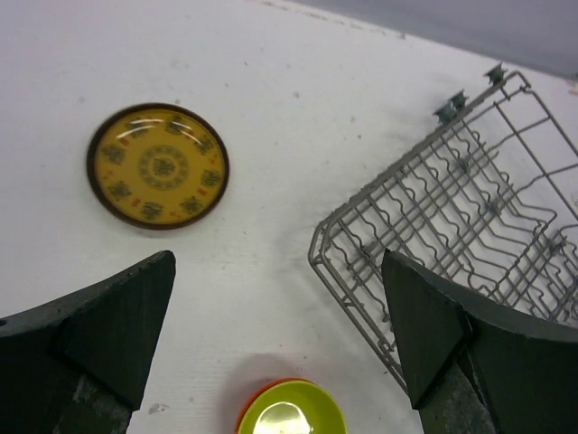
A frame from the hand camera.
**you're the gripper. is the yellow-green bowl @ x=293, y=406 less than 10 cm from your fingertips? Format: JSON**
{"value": false}

